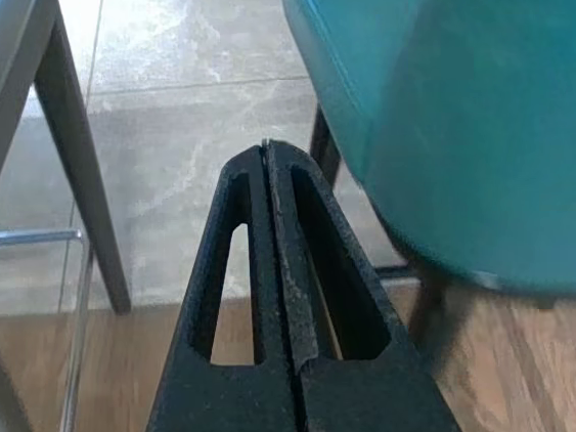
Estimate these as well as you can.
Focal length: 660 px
(1) Do you think the surface at (484, 427) or the surface at (35, 134) is closer to the camera?
Solution: surface at (484, 427)
(2) For this photo, is the surface at (24, 327) or the surface at (30, 140) closer to the camera?
Solution: surface at (24, 327)
(3) dist the surface at (30, 140) to the surface at (106, 296)? In mm, please. Number only.
Solution: 462
(4) From this vantage point, how far off is the surface at (83, 337)? In mm, please. Number only.
Solution: 964
(5) i need the depth for the surface at (106, 296)
In mm, please. Number only.
Solution: 1072
